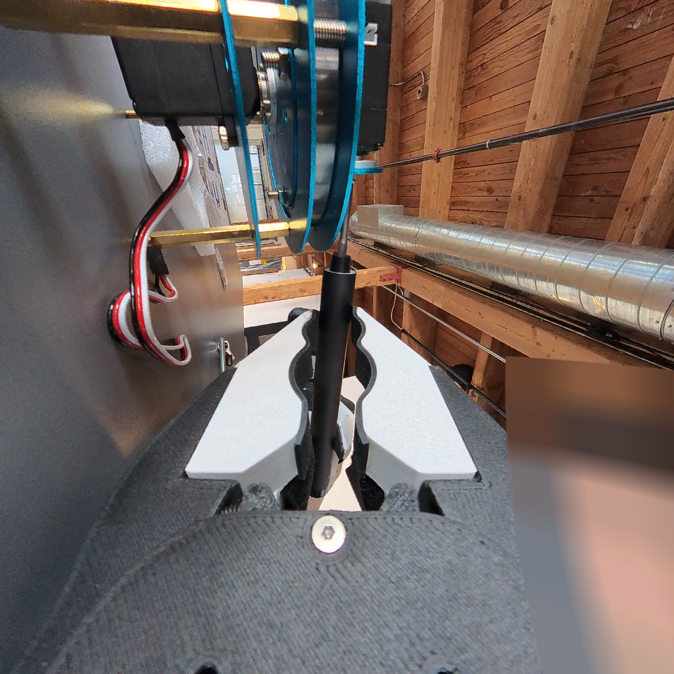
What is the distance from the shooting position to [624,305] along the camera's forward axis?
4.018 ft

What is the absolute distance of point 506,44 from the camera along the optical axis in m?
2.193

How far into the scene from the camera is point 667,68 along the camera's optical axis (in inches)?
56.63

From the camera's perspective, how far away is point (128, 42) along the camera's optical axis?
0.235 ft

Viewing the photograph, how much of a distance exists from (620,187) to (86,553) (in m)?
2.564

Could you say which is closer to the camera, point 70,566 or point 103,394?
point 70,566

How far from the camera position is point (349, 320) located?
0.448 feet

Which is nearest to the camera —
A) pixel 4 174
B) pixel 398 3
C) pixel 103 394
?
pixel 4 174

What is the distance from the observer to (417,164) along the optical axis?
11.543 feet

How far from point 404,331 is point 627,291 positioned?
2.466 meters

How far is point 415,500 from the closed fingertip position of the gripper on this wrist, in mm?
106

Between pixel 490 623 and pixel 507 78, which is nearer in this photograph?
pixel 490 623

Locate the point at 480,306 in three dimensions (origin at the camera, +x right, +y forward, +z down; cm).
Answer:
(111.5, 220.4, -23.4)

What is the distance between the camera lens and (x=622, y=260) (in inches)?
49.79

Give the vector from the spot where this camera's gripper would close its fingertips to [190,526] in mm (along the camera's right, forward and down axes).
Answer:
(-28, -97, 51)

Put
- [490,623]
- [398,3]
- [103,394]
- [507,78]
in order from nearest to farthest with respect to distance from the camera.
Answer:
[490,623], [103,394], [507,78], [398,3]

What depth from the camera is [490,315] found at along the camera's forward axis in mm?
2109

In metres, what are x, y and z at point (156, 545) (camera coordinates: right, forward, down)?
(-0.034, 0.053, 0.039)

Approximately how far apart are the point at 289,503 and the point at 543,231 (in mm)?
2684

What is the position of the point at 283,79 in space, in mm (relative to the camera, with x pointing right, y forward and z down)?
(-14, 73, -66)

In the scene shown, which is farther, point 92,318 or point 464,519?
point 92,318

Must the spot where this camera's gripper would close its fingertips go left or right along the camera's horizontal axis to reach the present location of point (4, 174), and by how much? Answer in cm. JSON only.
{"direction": "left", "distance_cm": 7.2}

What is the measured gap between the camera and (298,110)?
0.072 meters

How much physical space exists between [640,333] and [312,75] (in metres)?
2.097

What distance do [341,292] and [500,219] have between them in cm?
298.0

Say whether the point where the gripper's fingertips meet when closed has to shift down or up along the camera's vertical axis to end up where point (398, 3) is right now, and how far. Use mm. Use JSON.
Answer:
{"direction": "up", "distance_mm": 3765}

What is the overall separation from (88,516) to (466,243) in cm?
237.7
